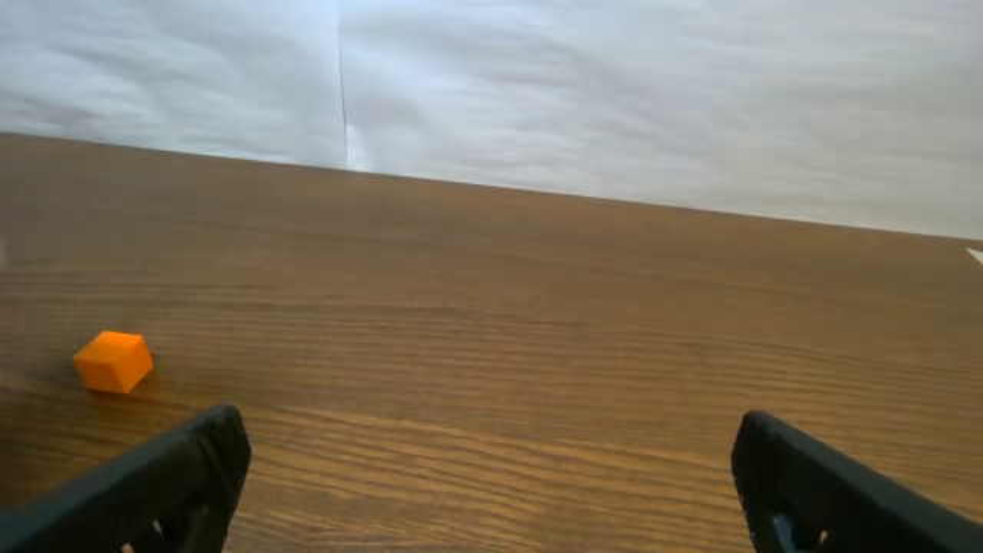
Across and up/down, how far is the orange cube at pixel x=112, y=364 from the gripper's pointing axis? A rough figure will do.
left by 23 cm, then down by 11 cm
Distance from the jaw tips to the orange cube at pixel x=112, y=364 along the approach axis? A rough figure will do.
approx. 16 cm
